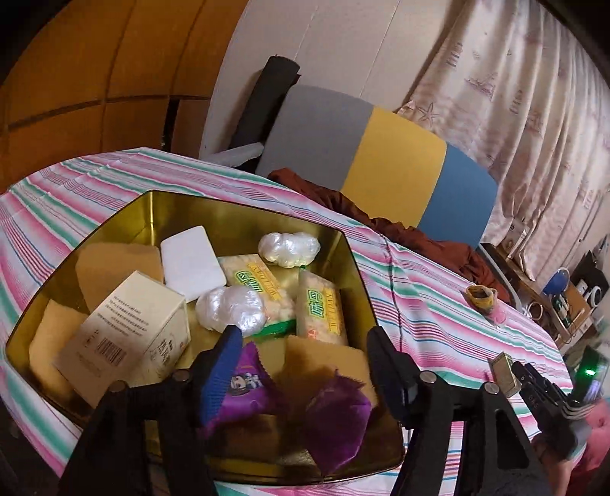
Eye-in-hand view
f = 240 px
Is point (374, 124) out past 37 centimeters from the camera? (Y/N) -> Y.
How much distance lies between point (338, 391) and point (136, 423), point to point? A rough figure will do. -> 9 centimeters.
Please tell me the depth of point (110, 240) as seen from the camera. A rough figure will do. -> 19 centimeters.
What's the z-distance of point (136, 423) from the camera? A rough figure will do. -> 5 centimeters.
